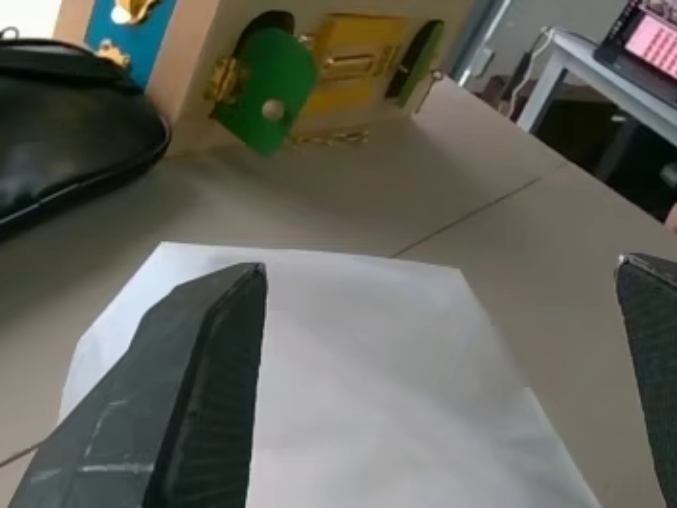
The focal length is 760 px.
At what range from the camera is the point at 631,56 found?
1634mm

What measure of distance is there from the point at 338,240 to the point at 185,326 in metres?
0.38

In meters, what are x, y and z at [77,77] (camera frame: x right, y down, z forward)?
(-0.139, -0.095, 0.407)

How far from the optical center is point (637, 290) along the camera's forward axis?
0.325 ft

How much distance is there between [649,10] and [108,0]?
4.775 ft

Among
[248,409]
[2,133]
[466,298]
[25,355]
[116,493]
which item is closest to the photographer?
[116,493]

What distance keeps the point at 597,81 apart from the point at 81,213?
1.36 meters

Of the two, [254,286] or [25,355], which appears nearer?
[254,286]

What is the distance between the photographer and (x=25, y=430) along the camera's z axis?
10.57 inches

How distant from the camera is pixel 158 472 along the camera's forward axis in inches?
2.45

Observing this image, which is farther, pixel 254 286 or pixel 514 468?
pixel 514 468

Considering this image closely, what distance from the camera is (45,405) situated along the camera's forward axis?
0.28 meters

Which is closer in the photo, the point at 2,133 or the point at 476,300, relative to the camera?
the point at 2,133

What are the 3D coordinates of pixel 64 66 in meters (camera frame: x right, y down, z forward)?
(-0.146, -0.101, 0.406)

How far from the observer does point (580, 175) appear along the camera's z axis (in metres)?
0.78

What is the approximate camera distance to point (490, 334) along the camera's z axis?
432mm

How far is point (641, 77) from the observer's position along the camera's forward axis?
1.54 meters

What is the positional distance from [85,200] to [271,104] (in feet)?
0.39

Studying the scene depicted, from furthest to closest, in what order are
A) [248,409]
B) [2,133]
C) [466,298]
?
[466,298] → [2,133] → [248,409]

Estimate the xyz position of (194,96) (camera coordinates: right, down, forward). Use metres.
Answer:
(-0.082, -0.090, 0.436)

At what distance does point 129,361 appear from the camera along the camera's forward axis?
7.6 centimetres

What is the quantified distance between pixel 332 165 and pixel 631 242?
0.31 metres

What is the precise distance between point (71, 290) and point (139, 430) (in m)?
0.28
